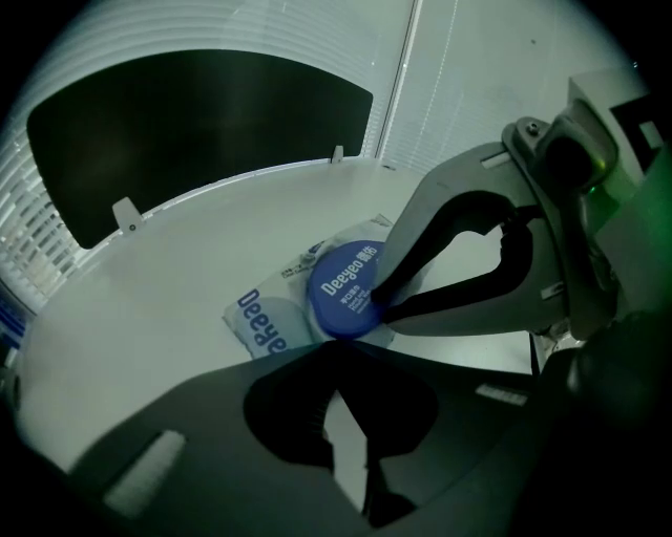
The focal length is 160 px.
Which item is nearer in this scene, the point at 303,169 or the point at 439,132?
the point at 303,169

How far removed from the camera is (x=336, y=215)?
0.24 meters

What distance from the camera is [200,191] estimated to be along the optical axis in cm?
22.9

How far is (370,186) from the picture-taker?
34.9cm

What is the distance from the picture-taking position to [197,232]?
0.555 ft

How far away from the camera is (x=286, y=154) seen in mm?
320

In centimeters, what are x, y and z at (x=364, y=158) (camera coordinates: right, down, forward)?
(11.7, -43.8, 56.6)

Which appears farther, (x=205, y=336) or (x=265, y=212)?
(x=265, y=212)

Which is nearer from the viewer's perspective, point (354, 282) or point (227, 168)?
point (354, 282)

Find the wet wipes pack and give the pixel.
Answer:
(264, 320)

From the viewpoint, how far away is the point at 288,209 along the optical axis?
0.23 m

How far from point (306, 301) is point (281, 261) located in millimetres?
66

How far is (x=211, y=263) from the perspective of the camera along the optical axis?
144mm

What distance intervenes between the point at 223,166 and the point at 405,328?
1.207 ft

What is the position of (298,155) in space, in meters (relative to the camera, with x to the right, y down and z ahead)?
(-0.095, -0.281, 0.348)

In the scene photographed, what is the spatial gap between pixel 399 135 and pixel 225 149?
677 mm

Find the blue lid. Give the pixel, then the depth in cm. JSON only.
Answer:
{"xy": [341, 286], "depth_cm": 11.6}

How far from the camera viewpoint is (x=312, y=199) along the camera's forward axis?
260mm

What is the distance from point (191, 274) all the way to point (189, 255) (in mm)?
32
